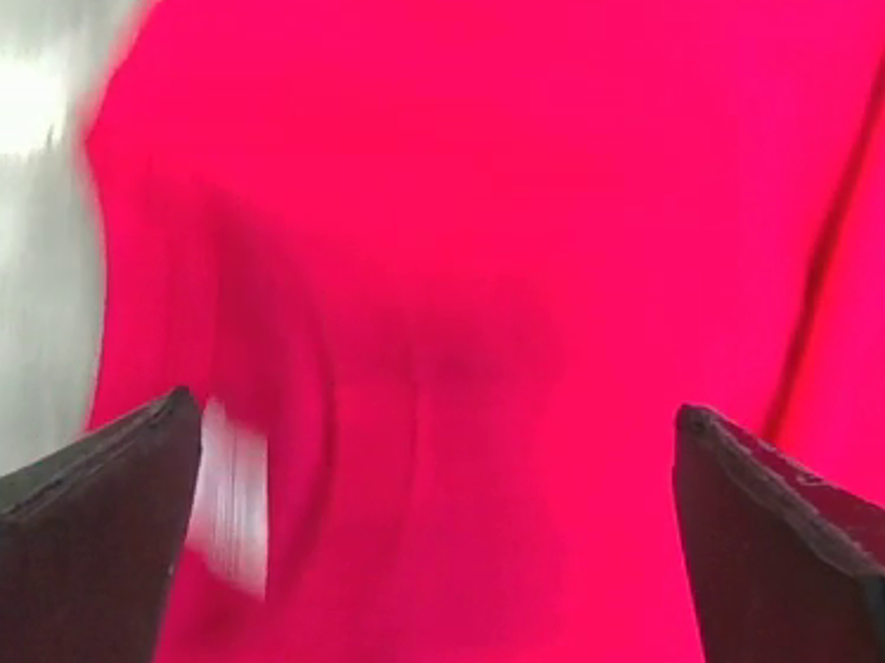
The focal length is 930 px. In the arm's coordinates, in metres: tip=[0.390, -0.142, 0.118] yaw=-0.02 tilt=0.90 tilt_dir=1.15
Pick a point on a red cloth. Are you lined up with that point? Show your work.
Red cloth: pixel (618, 81)
Going straight down, the gripper lands at: (281, 352)
Offset right in the image ≈ 0.098 m
Offset up in the image ≈ 0.076 m
Image right, in the arm's axes = (cos(yaw), sin(yaw)) = (cos(-0.02), sin(-0.02)) = (1.000, -0.020)
Image up, in the arm's axes = (-sin(yaw), cos(yaw)) = (0.020, 1.000)
Move = offset right * image right + offset up * image up = 0.098 * (1.000, -0.020) + 0.076 * (0.020, 1.000) = (0.100, 0.074) m
Target = tip + move = (0.390, -0.142) + (0.100, 0.074) = (0.490, -0.068) m
Length of the move = sqrt(0.100^2 + 0.074^2) = 0.124 m
Lined up (within 0.02 m)? 0.124 >= 0.02, so no
